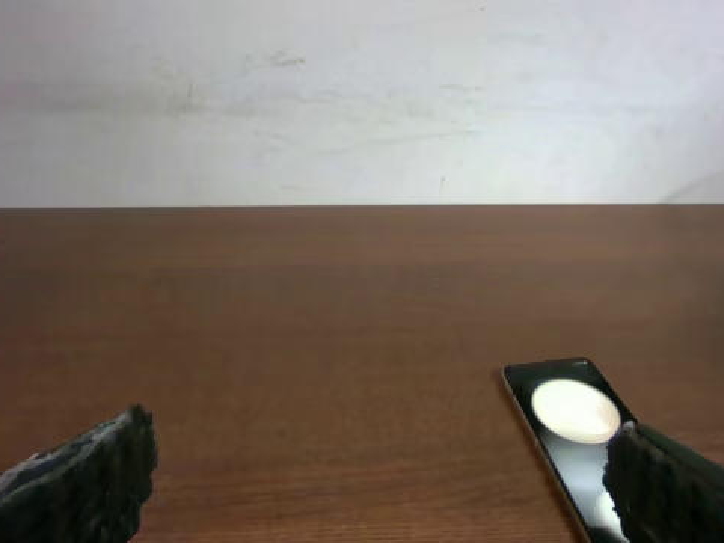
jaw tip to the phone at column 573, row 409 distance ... 267 millimeters.
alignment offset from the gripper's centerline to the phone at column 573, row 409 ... Right 122 millimeters, then down 153 millimeters.
